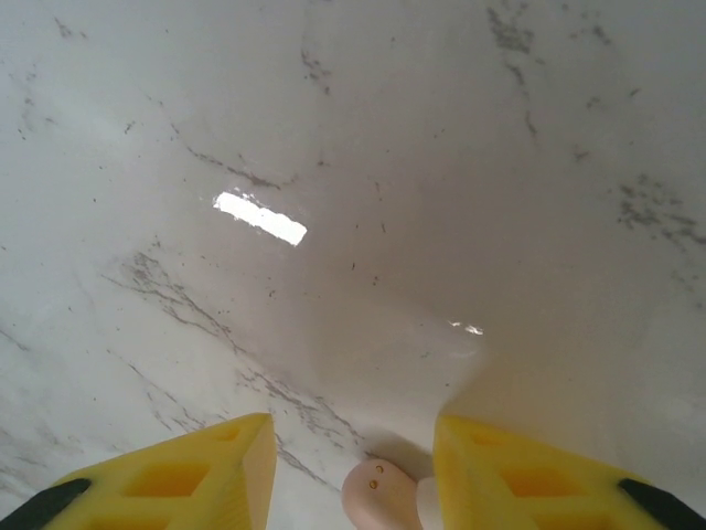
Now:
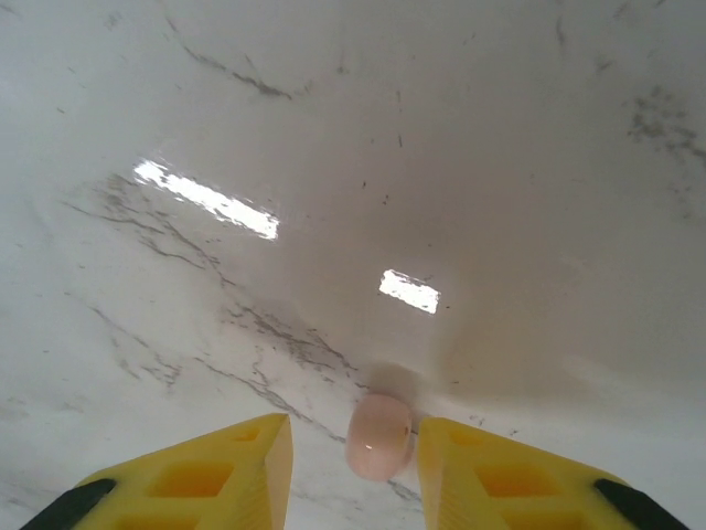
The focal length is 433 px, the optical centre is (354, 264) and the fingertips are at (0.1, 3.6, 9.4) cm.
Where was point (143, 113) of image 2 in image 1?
[158, 201]
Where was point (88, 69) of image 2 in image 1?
[113, 166]
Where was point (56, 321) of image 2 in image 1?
[102, 374]
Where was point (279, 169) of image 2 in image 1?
[275, 250]
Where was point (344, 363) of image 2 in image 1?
[351, 431]
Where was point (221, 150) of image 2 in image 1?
[223, 233]
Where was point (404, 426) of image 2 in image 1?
[409, 501]
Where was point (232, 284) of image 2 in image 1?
[243, 351]
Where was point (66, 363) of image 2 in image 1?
[111, 411]
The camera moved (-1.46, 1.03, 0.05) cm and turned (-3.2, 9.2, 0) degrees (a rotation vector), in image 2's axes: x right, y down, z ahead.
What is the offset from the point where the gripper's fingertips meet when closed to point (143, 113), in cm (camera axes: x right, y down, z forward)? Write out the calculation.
Match in image 1: (158, 201)
Lens distortion: small
Without the rotation = (158, 201) rotated by (3.2, -9.2, 0) degrees = (64, 169)
Parallax in x = 64 - 143 = -79 px
Pixels from centre = 64 - 354 = -290 px
Depth = (focal length · move right - pixels from centre · move ahead) / parallax = (433 · (-1.46) - (-290) · 0.05) / (-79) = (-632.18 - (-14.5)) / (-79) = -617.68 / (-79) = 7.8 cm
Right of the camera = (x - centre x) · depth / focal length = (143 - 354) · 7.8 / 433 = -3.8 cm
Down from the camera = (y - centre y) · depth / focal length = (113 - 264) · 7.8 / 433 = -2.7 cm
Offset = (right, down, depth) - fingertips = (-3.8, -2.7, 7.8) - (0.1, 3.6, 9.4) = (-3.9, -6.3, -1.6) cm
Between the fingers? no
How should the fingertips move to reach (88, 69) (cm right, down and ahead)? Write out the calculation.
Match in image 1: (113, 166)
Lens distortion: small
Without the rotation = (113, 166) rotated by (3.2, -9.2, 0) degrees = (7, 127)
Parallax in x = 7 - 88 = -81 px
Pixels from centre = 7 - 354 = -347 px
Depth = (focal length · move right - pixels from centre · move ahead) / parallax = (433 · (-1.46) - (-347) · 0.05) / (-81) = (-632.18 - (-17.35)) / (-81) = -614.83 / (-81) = 7.6 cm
Right of the camera = (x - centre x) · depth / focal length = (88 - 354) · 7.6 / 433 = -4.7 cm
Down from the camera = (y - centre y) · depth / focal length = (69 - 264) · 7.6 / 433 = -3.4 cm
Offset = (right, down, depth) - fingertips = (-4.7, -3.4, 7.6) - (0.1, 3.6, 9.4) = (-4.8, -7.0, -1.8) cm
Between the fingers? no
